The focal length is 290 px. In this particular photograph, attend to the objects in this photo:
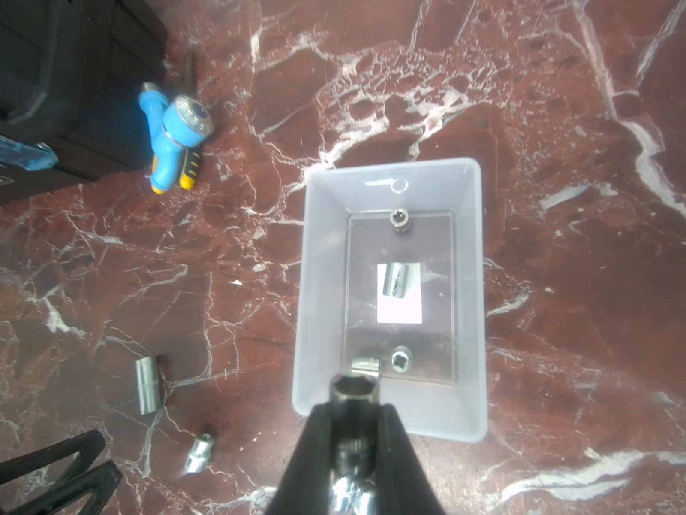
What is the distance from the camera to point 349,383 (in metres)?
0.089

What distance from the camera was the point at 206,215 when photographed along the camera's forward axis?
0.310 m

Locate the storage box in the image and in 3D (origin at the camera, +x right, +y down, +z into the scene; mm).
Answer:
[317,285], at (-18, 18, 206)

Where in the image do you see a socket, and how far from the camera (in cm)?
(353,395), 8.5 cm

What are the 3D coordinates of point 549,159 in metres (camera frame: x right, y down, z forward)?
(0.161, -0.071, 0.221)

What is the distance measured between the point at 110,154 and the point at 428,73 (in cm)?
32.7

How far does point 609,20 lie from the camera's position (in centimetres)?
22.2

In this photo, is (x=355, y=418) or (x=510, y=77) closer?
(x=355, y=418)

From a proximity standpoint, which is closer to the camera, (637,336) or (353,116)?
(637,336)

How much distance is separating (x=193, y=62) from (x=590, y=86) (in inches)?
15.82

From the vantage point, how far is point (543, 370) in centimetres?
20.2

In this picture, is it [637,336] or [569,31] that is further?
[569,31]

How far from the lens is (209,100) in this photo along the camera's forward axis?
333 mm

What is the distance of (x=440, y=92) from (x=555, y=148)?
10.3cm

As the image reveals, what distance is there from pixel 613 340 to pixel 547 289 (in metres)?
0.049

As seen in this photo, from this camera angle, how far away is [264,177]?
29.5cm

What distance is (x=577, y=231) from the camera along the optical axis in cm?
20.8

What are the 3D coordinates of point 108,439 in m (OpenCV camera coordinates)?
(-0.239, 0.173, 0.303)

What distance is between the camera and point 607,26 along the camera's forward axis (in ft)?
0.728
